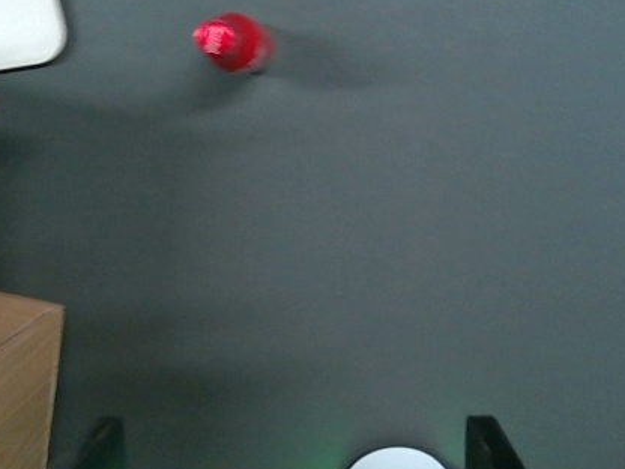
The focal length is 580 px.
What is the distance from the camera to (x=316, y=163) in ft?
2.135

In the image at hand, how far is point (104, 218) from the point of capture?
0.673 metres

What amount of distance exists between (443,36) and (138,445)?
0.615 meters

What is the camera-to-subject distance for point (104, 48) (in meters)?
0.626

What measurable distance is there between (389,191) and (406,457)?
0.341 m

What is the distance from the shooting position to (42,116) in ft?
2.118

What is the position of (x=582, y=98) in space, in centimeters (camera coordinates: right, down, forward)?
(28.8, -14.6, 60.8)

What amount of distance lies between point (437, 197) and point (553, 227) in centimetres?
13.6

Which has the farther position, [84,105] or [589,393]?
[589,393]

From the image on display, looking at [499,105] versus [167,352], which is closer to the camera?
[499,105]

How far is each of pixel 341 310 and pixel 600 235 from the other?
30.7cm

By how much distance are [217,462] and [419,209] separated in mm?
416

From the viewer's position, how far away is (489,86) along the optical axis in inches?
23.99

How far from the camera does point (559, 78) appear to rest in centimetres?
60.4

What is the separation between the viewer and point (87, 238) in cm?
67.9

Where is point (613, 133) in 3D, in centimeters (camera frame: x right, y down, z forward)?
(32.7, -11.0, 61.6)

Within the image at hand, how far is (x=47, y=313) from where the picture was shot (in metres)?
0.674

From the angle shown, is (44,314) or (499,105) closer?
(499,105)

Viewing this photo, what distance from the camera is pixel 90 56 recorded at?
0.628 m

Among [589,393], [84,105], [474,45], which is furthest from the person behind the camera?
[589,393]

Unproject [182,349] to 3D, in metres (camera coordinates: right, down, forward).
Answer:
(-0.158, 0.140, 0.712)

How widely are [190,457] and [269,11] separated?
1.815 ft

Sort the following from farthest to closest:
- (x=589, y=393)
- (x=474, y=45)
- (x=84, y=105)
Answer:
(x=589, y=393) > (x=84, y=105) > (x=474, y=45)
